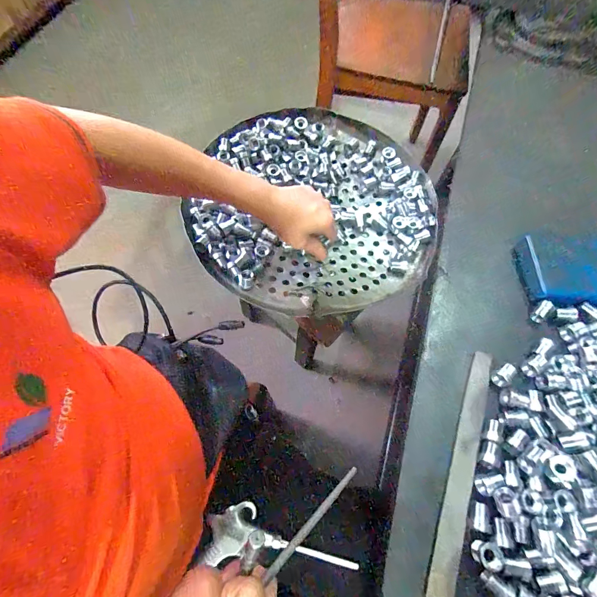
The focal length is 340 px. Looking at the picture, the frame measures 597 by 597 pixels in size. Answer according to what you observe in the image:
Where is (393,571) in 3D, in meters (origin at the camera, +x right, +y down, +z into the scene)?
(0.092, 0.262, 0.329)

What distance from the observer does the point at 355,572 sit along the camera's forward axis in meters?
0.341

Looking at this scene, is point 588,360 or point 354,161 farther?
point 354,161

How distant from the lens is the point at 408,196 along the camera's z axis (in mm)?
554

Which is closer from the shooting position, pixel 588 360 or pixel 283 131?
pixel 588 360

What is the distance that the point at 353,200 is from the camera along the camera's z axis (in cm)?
57.7

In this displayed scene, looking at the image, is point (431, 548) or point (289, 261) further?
point (289, 261)

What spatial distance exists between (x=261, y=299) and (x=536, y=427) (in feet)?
1.123

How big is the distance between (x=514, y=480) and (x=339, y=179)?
1.546 ft

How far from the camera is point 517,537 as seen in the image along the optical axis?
0.319m

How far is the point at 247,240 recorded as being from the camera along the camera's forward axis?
504mm

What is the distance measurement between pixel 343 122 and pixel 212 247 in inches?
13.20

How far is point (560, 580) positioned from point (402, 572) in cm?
13.7

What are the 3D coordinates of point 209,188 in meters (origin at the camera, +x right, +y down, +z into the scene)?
(-0.100, -0.123, 0.386)

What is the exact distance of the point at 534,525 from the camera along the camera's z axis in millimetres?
320

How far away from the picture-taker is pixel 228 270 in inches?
18.51

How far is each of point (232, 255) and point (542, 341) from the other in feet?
1.314

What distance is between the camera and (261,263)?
0.486 meters

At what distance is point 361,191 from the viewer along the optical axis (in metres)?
0.580

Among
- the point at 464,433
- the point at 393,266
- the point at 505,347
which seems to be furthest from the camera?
the point at 393,266

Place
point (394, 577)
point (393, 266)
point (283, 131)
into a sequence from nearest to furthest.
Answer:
point (394, 577) < point (393, 266) < point (283, 131)

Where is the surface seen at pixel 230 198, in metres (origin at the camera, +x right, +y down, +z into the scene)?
(-0.079, -0.115, 0.398)

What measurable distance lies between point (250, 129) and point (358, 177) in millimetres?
201
